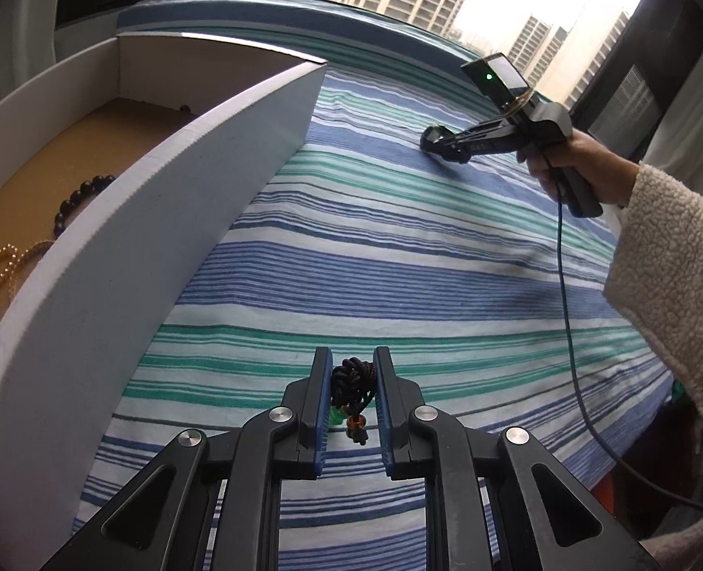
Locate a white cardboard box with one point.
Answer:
[109, 260]

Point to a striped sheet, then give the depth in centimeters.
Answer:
(401, 249), 24.9 centimeters

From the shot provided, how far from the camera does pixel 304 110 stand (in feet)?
0.767

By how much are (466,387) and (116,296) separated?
0.219 m

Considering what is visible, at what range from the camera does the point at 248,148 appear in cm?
17.0

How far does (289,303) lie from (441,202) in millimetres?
210

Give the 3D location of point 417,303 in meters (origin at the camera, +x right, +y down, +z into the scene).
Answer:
(0.050, 0.014, 0.224)

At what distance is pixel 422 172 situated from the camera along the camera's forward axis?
0.334 metres

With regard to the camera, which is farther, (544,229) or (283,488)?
(544,229)

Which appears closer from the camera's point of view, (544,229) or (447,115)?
(544,229)

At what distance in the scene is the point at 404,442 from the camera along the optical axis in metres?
0.069

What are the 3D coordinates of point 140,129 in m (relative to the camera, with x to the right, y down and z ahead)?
(-0.229, -0.168, 0.232)

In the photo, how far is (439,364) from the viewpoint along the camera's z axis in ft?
0.656

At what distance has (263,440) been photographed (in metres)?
0.064

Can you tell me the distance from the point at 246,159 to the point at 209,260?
0.237 feet

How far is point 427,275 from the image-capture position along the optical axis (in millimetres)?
243

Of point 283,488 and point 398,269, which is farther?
point 398,269

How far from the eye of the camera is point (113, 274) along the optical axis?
9.3 centimetres
